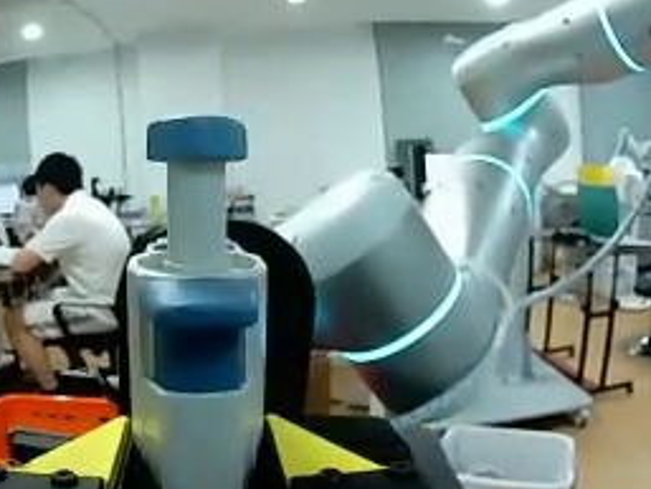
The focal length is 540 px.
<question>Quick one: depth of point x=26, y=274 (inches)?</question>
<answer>About 81.9 in from the camera.</answer>
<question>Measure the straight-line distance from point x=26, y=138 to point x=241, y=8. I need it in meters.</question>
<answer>roughly 2.744 m</answer>
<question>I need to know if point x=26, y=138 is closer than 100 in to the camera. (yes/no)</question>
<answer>No</answer>
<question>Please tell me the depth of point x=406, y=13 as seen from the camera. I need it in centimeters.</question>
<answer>It's about 491.4 cm away.</answer>
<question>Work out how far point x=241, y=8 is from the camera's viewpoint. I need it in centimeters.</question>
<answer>Estimated at 434.3 cm.</answer>
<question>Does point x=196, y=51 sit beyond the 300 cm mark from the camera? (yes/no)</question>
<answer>Yes</answer>
